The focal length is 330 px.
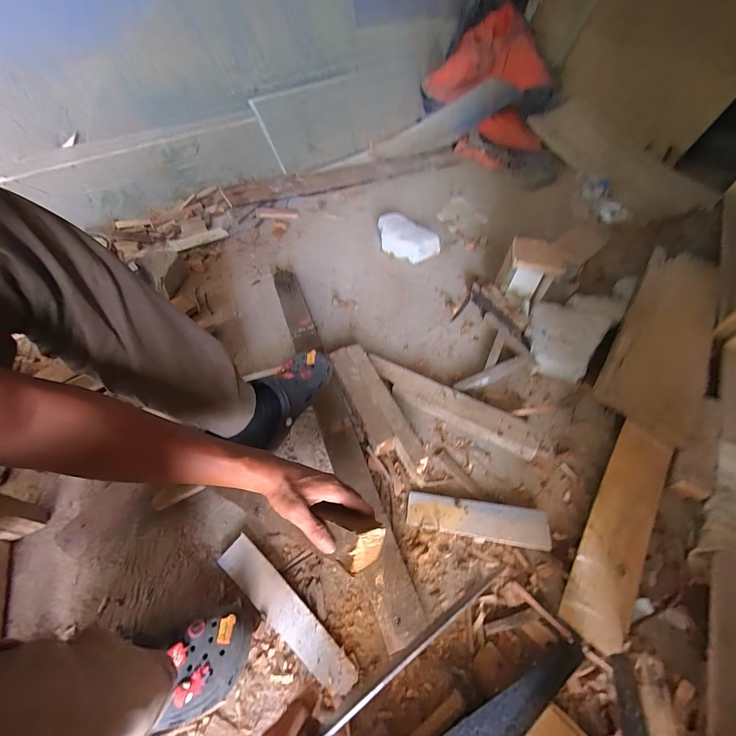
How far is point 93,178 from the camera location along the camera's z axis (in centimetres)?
106.4

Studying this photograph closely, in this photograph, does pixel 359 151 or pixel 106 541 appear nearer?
pixel 106 541

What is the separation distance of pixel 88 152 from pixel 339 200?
0.820 m

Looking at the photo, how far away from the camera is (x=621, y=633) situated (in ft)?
1.638

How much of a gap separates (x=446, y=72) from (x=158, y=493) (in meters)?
2.441

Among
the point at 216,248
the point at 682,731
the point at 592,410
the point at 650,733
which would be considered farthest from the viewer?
the point at 216,248

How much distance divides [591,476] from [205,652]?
0.701m

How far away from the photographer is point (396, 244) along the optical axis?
1.046 m

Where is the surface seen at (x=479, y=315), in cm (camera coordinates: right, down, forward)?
(30.3, -14.4, 89.9)

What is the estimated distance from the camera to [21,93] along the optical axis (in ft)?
3.162

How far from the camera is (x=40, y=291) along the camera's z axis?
33.1cm

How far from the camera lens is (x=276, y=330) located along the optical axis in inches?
33.98

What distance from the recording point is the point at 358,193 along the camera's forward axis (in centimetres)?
133.7

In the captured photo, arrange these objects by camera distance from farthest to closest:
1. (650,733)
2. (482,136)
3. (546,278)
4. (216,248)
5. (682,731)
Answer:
(482,136), (216,248), (546,278), (682,731), (650,733)

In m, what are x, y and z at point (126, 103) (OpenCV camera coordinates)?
(-0.813, -0.891, 1.111)

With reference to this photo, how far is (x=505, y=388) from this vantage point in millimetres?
773

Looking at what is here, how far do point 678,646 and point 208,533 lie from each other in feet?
2.472

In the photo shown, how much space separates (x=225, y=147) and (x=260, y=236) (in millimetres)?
464

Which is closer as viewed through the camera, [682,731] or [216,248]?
[682,731]

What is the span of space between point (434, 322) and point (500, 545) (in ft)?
1.766

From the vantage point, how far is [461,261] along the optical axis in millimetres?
1084

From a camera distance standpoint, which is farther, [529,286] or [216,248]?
[216,248]

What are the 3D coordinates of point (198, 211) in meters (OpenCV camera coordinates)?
(-0.606, -0.557, 1.178)
